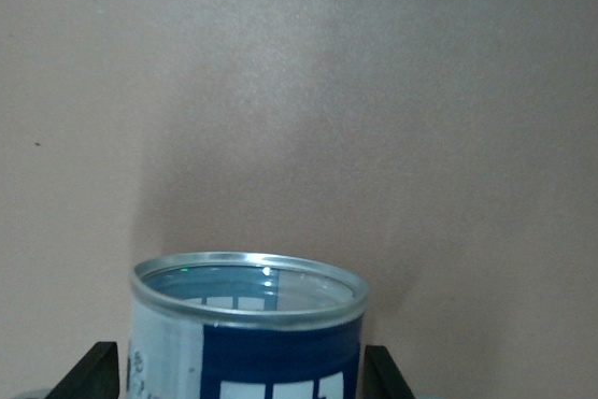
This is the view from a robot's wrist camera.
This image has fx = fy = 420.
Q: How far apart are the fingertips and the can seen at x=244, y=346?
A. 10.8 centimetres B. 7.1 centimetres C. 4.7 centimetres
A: B. 7.1 centimetres
